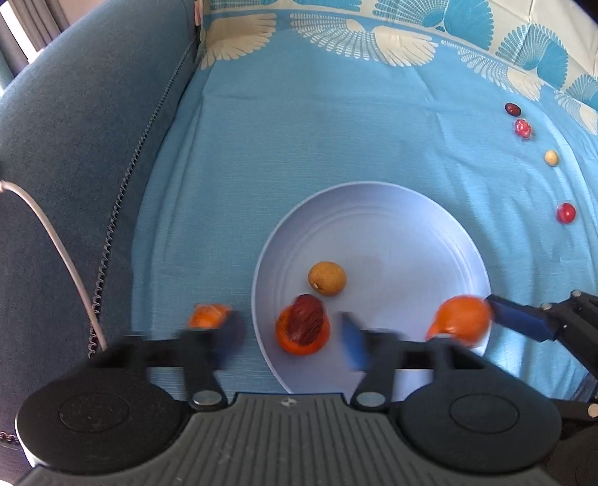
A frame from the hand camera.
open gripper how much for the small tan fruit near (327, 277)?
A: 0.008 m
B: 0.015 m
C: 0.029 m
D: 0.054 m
C: 0.029 m
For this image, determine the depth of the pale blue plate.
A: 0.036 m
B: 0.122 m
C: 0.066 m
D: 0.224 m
D: 0.224 m
